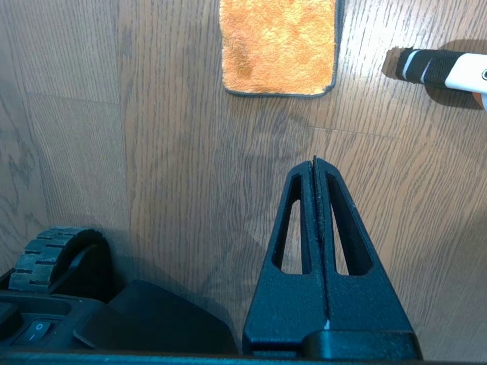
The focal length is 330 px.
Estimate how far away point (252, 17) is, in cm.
38.1
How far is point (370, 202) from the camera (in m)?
0.467
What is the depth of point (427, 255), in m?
0.497
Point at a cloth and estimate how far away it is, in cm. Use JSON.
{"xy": [278, 45], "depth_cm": 39.0}
